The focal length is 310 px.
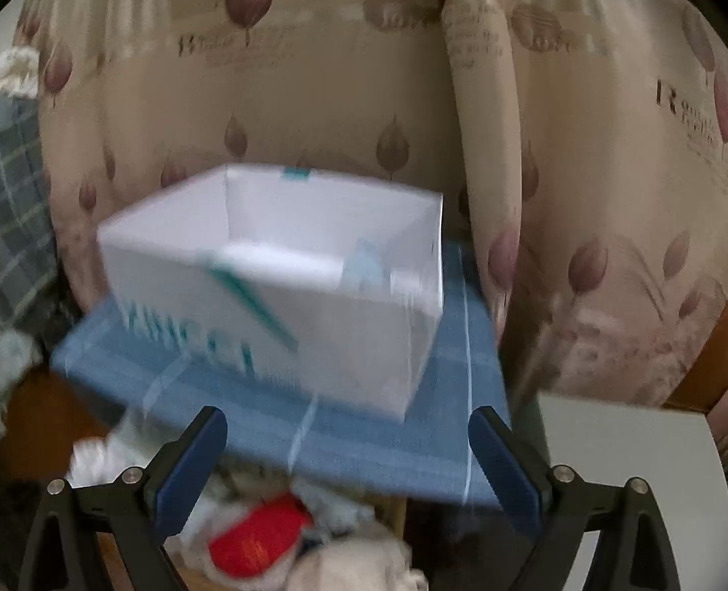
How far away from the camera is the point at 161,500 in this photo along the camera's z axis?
51mm

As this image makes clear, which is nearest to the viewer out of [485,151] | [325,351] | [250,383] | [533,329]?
[325,351]

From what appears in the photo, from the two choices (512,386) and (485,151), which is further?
(512,386)

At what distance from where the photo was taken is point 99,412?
301mm

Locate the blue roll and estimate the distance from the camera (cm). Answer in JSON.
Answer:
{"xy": [365, 266], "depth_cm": 31.9}

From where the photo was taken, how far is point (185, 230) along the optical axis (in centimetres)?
32.6

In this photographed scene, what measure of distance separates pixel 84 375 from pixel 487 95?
473mm

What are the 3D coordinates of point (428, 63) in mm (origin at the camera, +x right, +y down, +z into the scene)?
(93, -326, 340)

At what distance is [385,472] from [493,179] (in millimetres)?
291

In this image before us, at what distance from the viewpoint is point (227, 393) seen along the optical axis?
22.3 centimetres

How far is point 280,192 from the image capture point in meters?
0.380

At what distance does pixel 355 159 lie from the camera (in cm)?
47.7

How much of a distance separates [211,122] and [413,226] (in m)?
0.430

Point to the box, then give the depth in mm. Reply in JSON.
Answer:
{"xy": [299, 302], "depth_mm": 173}

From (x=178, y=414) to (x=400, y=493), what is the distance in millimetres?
175

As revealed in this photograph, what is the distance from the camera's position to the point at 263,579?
0.202m

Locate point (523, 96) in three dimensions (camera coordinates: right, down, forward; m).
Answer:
(0.216, -0.272, 0.315)

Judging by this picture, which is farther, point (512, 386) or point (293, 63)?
point (512, 386)

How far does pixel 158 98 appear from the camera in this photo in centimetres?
40.8
